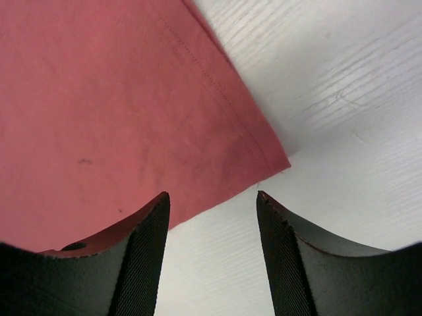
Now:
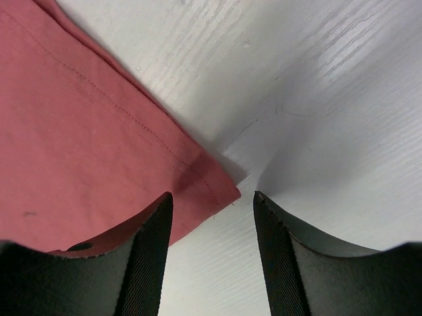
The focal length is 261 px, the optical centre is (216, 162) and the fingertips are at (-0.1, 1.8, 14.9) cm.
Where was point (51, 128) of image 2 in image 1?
[136, 82]
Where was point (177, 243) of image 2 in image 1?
[217, 207]
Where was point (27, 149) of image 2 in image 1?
[107, 98]
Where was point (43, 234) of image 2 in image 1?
[90, 183]
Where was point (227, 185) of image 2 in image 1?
[279, 155]
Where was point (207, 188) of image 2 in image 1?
[261, 155]
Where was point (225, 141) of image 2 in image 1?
[287, 117]
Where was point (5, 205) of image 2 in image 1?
[65, 149]
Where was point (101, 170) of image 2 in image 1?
[168, 128]
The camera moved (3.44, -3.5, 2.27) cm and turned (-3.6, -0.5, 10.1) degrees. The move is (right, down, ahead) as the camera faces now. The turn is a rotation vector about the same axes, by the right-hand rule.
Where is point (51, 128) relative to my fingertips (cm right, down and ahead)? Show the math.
In image 1: (136, 82)
Lens distortion: small
Corrected for the turn = (136, 82) rotated by (3.6, 0.5, -10.1) degrees = (122, 80)
Disparity in x = 122 − 51 = 71 px
Pixels from centre = 122 − 216 = -94 px
Depth = (focal length × move right − pixels from centre × move ahead) / disparity = (261 × 3.44 − (-94) × 2.27) / 71 = (897.84 − (-213.38)) / 71 = 1111.22 / 71 = 15.7 cm
Right of the camera ≈ -10.1 cm
Down from the camera ≈ -2.1 cm
From the fingertips = (right, down, depth) − fingertips = (-10.1, -2.1, 15.7) − (-0.1, 1.8, 14.9) = (-10.0, -3.9, 0.8) cm
Between the fingers? no
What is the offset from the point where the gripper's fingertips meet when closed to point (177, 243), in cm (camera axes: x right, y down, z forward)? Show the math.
In image 1: (217, 207)
Lens distortion: small
Corrected for the turn = (217, 207) rotated by (3.6, 0.5, -10.1) degrees = (226, 189)
Disparity in y = 189 − 243 = -54 px
Pixels from centre = 189 − 162 = 27 px
Depth = (focal length × move down − pixels from centre × move ahead) / disparity = (261 × (-3.5) − 27 × 2.27) / (-54) = (-913.5 − 61.29) / (-54) = -974.79 / (-54) = 18.1 cm
Right of the camera = (x − centre x) × depth / focal length = (177 − 216) × 18.1 / 261 = -2.7 cm
Down from the camera = (y − centre y) × depth / focal length = (243 − 162) × 18.1 / 261 = 5.6 cm
From the fingertips = (right, down, depth) − fingertips = (-2.7, 5.6, 18.1) − (-0.1, 1.8, 14.9) = (-2.6, 3.8, 3.2) cm
Between the fingers? no
